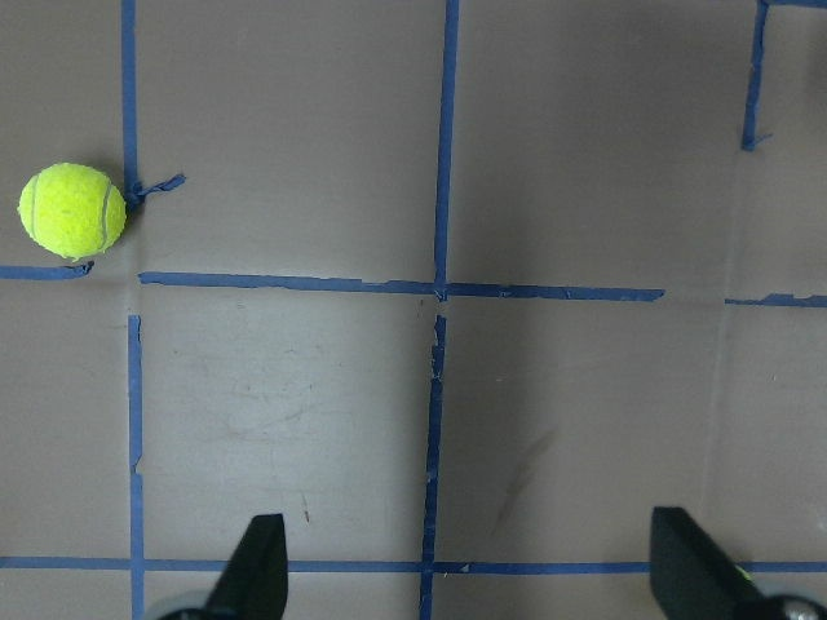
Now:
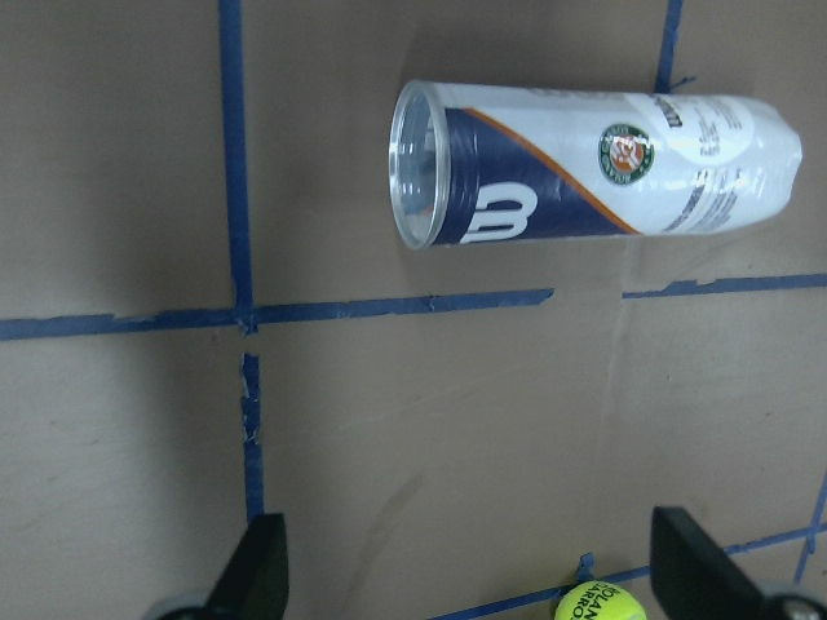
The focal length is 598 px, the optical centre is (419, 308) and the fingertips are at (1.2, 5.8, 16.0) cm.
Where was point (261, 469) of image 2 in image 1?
[441, 402]
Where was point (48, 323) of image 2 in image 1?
[325, 281]
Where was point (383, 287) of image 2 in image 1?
[533, 277]
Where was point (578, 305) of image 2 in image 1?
[686, 305]
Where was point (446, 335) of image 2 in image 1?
[579, 317]
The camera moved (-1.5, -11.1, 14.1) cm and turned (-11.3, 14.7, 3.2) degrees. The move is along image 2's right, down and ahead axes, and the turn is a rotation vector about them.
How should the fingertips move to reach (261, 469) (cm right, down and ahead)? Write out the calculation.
Same point in image 1: (441, 402)
Lens distortion: small
With the camera's turn undone = (441, 402) rotated by (11.3, -14.7, -3.2) degrees = (288, 286)
Shift in y = 286 − 469 = -183 px
Pixels from centre = 286 − 308 = -22 px
Depth = (focal length × move down − pixels from centre × move ahead) ÷ shift = (598 × (-11.1) − (-22) × 14.1) ÷ (-183) = (-6637.8 − (-310.2)) ÷ (-183) = -6327.6 ÷ (-183) = 34.6 cm
Right of the camera = (x − centre x) × depth ÷ focal length = (261 − 419) × 34.6 ÷ 598 = -9.1 cm
Down from the camera = (y − centre y) × depth ÷ focal length = (469 − 308) × 34.6 ÷ 598 = 9.3 cm
From the fingertips = (right, down, depth) − fingertips = (-9.1, 9.3, 34.6) − (1.2, 5.8, 16.0) = (-10.3, 3.5, 18.6) cm
Is that point where the fingertips would close? no
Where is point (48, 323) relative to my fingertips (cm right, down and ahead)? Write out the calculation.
Same point in image 1: (325, 281)
Lens distortion: small
With the camera's turn undone = (325, 281) rotated by (11.3, -14.7, -3.2) degrees = (146, 163)
Shift in y = 163 − 323 = -160 px
Pixels from centre = 163 − 308 = -145 px
Depth = (focal length × move down − pixels from centre × move ahead) ÷ shift = (598 × (-11.1) − (-145) × 14.1) ÷ (-160) = (-6637.8 − (-2044.5)) ÷ (-160) = -4593.3 ÷ (-160) = 28.7 cm
Right of the camera = (x − centre x) × depth ÷ focal length = (48 − 419) × 28.7 ÷ 598 = -17.8 cm
Down from the camera = (y − centre y) × depth ÷ focal length = (323 − 308) × 28.7 ÷ 598 = 0.7 cm
From the fingertips = (right, down, depth) − fingertips = (-17.8, 0.7, 28.7) − (1.2, 5.8, 16.0) = (-19.0, -5.1, 12.7) cm
Is that point where the fingertips would close? no
